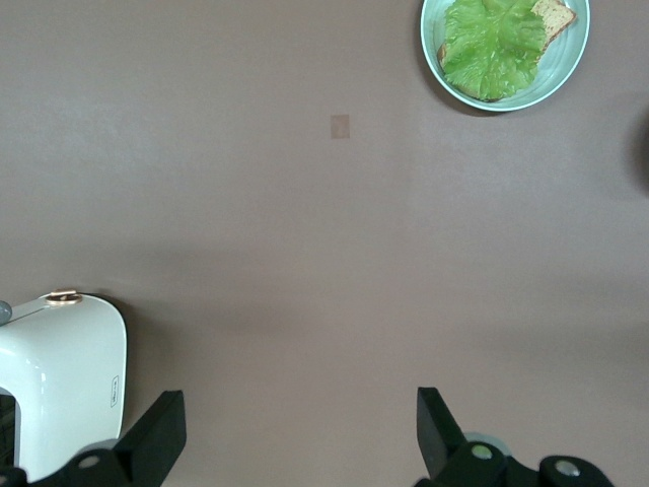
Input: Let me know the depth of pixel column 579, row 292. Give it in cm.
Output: 52.1 cm
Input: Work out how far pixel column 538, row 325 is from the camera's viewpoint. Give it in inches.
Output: 20.8 in
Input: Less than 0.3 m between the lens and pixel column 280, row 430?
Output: no
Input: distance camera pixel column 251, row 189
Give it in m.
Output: 0.516 m
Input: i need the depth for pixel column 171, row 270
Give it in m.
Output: 0.532 m
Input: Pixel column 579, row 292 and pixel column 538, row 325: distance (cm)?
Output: 6.8 cm
